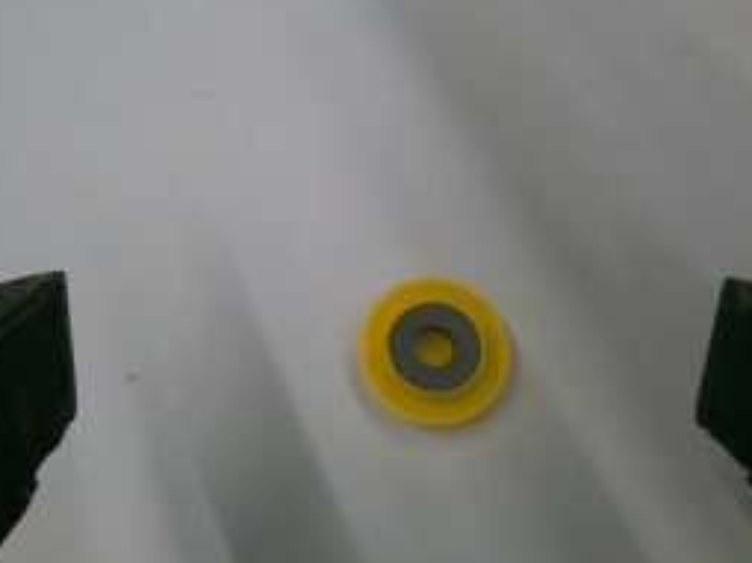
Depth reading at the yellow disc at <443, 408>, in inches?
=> about 4.9 inches
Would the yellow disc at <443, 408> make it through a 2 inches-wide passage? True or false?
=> true
